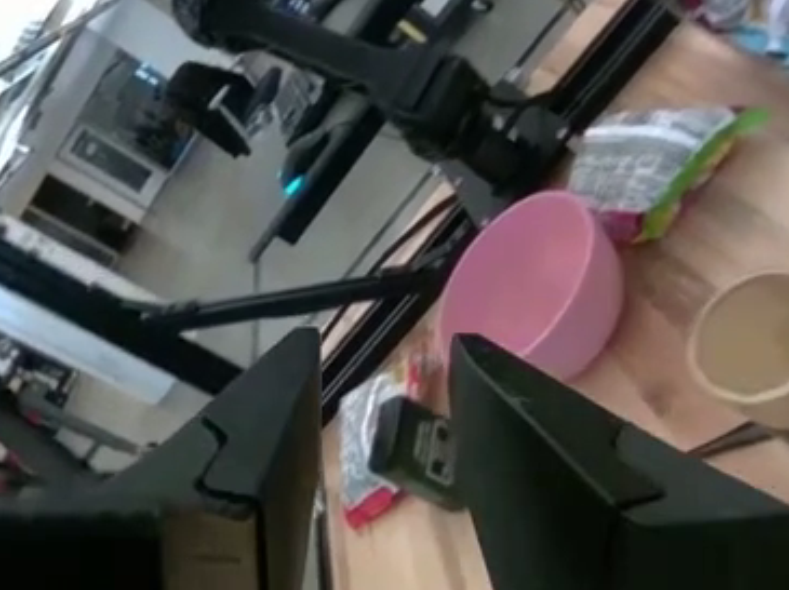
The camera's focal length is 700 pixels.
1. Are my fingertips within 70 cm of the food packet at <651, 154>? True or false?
true
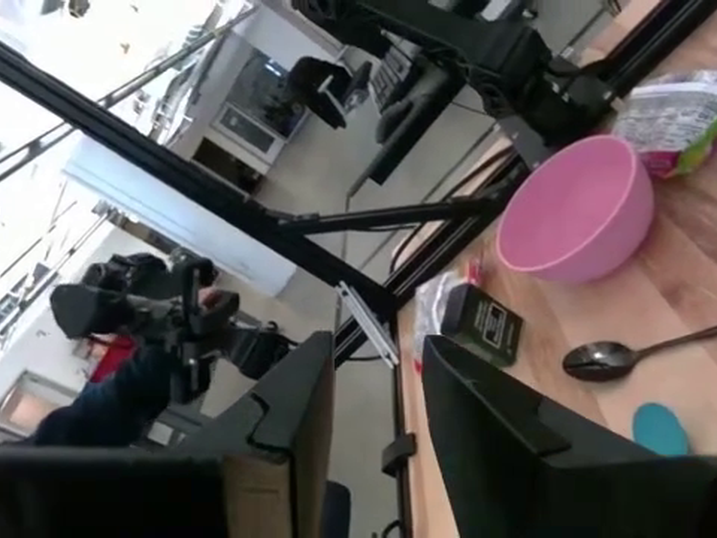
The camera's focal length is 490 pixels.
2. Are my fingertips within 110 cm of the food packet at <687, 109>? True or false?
true
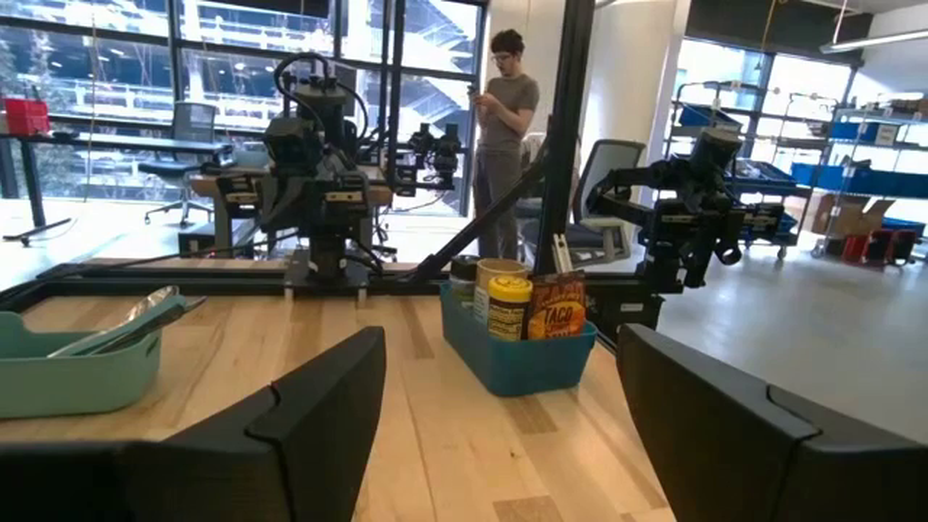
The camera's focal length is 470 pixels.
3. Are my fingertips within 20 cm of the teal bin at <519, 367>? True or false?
false
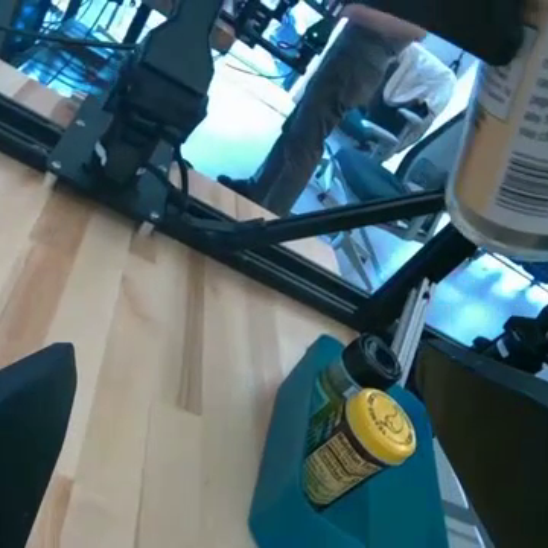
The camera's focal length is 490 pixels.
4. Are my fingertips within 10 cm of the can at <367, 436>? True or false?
false
